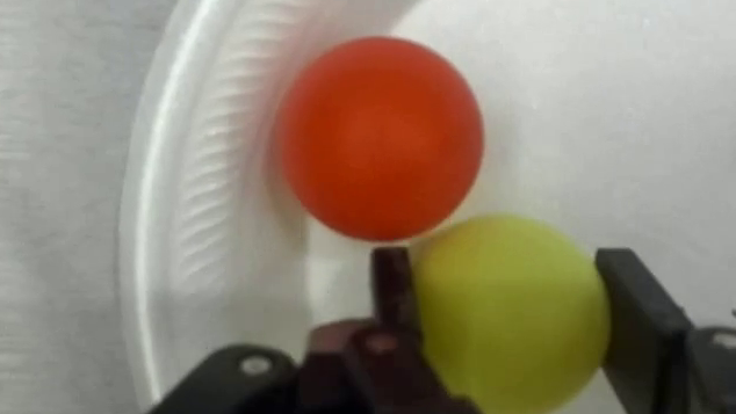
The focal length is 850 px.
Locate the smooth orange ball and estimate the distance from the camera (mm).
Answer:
[383,139], 154 mm

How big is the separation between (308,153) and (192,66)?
27 millimetres

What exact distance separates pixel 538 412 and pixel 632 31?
3.23 inches

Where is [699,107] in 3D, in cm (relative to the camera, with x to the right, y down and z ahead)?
(7.1, -2.2, 18.6)

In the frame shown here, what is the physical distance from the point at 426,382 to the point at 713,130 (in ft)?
0.347

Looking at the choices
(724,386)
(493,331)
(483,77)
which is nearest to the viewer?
(724,386)

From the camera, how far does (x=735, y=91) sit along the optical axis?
18.5cm

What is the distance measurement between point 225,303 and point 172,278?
0.045ft

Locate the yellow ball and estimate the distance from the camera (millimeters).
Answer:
[513,332], 157 millimeters

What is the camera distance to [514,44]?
0.181m

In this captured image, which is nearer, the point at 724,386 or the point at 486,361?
the point at 724,386

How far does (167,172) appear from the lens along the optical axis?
161 mm

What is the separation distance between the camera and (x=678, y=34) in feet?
0.598

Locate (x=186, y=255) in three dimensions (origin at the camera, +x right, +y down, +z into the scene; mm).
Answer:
(-36, 10, 167)

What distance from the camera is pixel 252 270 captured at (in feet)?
0.586

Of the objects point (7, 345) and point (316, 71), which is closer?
point (316, 71)

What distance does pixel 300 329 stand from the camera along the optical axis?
7.51 inches

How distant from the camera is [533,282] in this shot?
0.159m

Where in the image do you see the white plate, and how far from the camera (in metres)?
(186, 155), 0.162 metres

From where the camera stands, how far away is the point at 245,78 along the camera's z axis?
0.163 metres
